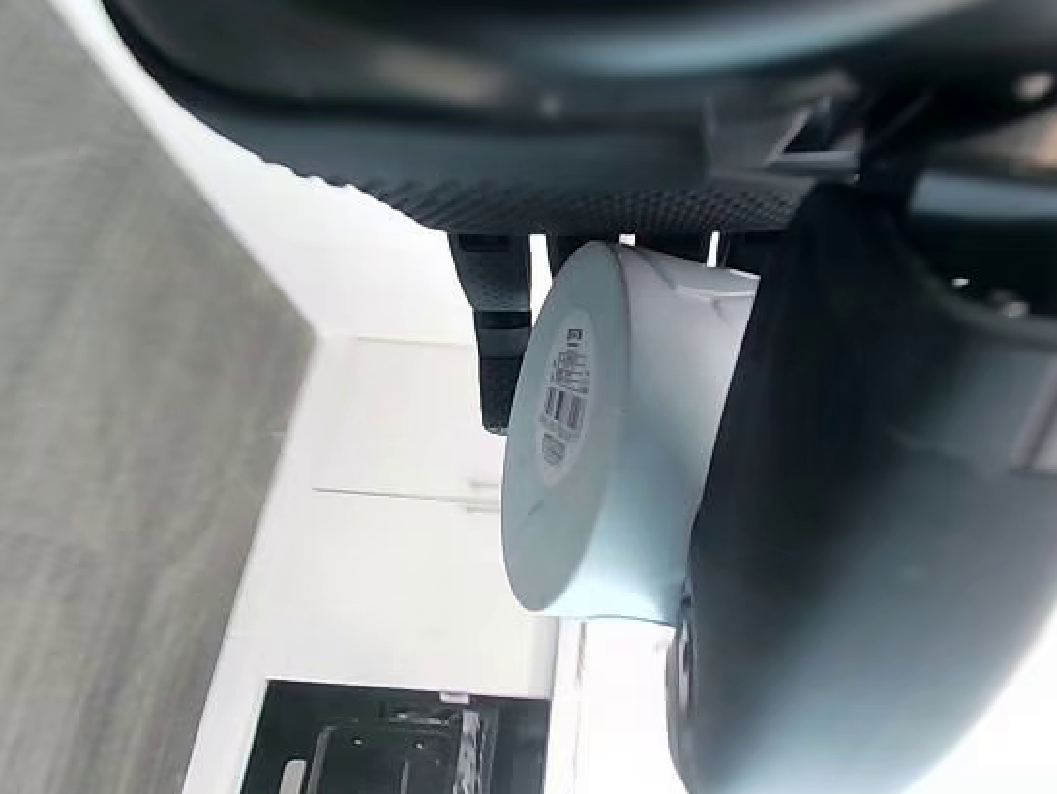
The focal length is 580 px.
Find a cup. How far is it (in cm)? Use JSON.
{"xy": [614, 452], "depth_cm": 7.4}
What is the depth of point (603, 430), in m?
0.077
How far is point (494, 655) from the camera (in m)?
1.285
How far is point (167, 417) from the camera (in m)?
1.130
